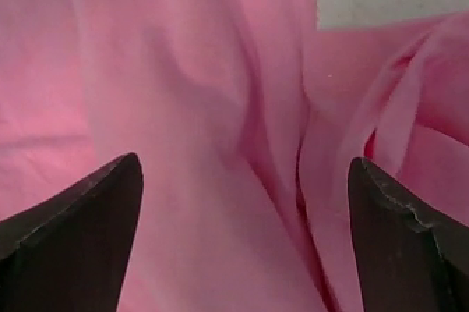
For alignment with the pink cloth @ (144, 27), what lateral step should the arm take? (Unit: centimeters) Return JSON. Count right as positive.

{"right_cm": -4}

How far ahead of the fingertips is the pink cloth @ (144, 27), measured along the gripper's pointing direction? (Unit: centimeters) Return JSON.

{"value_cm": 8}

